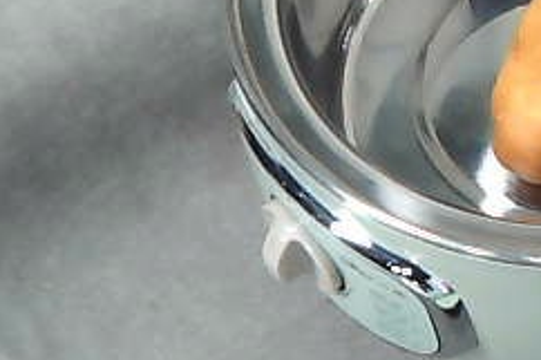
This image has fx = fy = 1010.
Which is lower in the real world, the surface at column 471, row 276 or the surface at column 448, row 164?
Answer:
The surface at column 448, row 164
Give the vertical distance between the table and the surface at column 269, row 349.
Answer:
0.0 cm
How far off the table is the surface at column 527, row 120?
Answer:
9.5 cm
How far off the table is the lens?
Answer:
39.4 cm
